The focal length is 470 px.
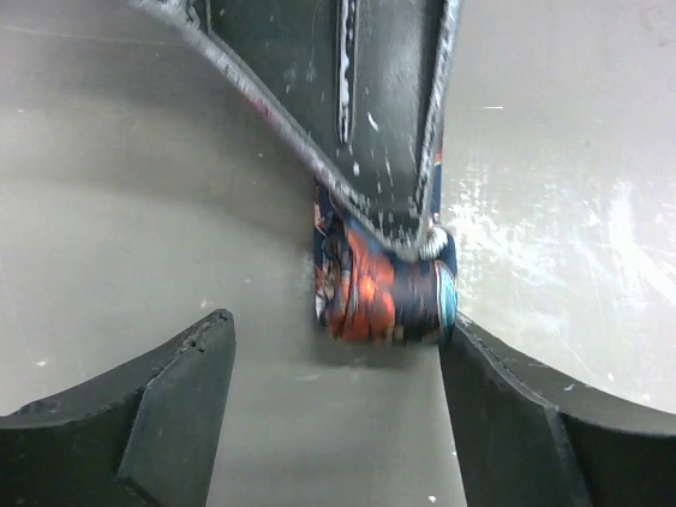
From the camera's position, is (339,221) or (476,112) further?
(476,112)

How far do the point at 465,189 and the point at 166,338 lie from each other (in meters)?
0.113

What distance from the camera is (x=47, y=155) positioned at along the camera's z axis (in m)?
0.158

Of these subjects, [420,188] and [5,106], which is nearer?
[420,188]

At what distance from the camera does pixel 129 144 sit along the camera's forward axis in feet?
0.528

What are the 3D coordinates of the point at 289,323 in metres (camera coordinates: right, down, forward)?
(-0.016, 0.023, 0.153)

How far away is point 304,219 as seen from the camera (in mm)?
159

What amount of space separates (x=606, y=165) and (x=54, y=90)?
200mm

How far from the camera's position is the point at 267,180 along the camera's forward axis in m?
0.162

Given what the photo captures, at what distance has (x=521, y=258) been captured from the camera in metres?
0.162

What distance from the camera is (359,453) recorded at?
0.146 metres

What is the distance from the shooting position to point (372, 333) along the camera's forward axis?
0.130 m

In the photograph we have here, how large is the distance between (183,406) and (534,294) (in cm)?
11.8

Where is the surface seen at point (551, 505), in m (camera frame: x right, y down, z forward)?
(0.032, 0.038, 0.070)

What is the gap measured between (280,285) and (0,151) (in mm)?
106

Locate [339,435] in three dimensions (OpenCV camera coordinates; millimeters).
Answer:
(0, 58, 147)

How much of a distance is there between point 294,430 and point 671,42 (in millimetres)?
202

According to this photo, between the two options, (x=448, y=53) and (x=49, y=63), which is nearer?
(x=448, y=53)

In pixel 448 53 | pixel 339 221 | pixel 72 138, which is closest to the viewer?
pixel 448 53

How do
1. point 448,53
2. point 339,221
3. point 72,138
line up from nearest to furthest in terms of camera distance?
point 448,53 → point 339,221 → point 72,138

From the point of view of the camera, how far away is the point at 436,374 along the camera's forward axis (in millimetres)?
153

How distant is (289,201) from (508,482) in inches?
4.19

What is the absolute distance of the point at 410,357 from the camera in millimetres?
153
